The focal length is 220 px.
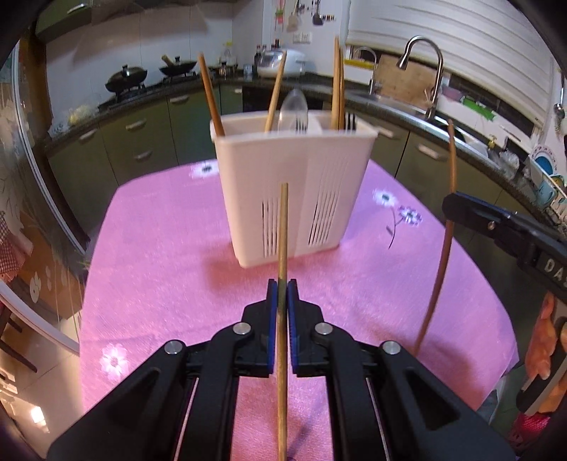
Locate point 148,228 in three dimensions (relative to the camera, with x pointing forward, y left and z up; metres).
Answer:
(0.293, 0.205, 0.007)

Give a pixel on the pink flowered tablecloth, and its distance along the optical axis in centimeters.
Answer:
(160, 277), 23.6 centimeters

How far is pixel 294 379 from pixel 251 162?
19.0 cm

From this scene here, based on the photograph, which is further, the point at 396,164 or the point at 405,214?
the point at 396,164

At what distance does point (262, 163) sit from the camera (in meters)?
0.16

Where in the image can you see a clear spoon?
(293, 110)

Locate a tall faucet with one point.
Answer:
(439, 69)

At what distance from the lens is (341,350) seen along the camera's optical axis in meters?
0.07

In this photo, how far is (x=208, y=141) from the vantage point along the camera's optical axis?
1514 millimetres

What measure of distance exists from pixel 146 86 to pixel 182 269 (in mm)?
1877

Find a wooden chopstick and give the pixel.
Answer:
(282,227)

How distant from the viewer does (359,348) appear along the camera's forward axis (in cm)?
6.7

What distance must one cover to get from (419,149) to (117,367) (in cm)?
94.2

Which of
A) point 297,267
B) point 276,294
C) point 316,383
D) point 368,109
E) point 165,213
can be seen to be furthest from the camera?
point 368,109

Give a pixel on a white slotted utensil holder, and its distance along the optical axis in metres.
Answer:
(294, 192), 0.190 metres

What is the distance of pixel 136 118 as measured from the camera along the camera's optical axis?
39.01 inches

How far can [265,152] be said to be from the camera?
0.499ft

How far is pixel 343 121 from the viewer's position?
7.77 inches

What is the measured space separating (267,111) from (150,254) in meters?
1.11

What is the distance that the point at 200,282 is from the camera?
237 mm

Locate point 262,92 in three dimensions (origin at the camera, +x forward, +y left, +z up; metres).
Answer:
(1.049, 0.108, 0.793)

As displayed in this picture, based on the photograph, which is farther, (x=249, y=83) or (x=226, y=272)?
(x=249, y=83)
